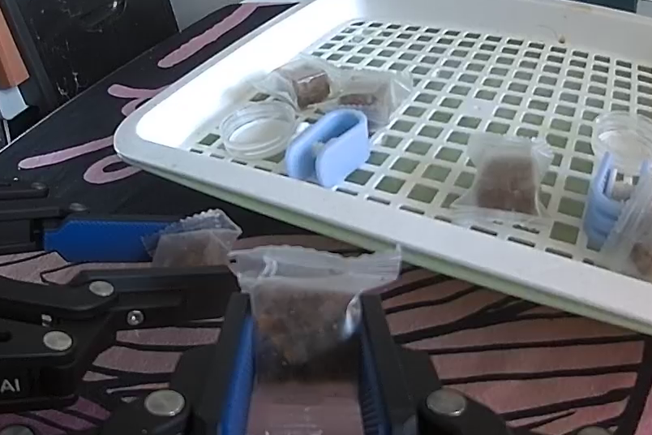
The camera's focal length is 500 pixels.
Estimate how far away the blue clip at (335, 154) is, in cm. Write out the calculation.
Actual size: about 2.8 cm
Opposite edges: (311, 125), (350, 172)
Apparent size = sqrt((350 - 311)^2 + (172 - 125)^2) = 61 px
Distance from the camera = focal length * actual size / apparent size = 500 * 2.8 / 61 = 23.0 cm
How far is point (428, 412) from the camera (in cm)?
7.6
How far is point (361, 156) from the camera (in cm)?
22.8
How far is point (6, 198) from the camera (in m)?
0.17
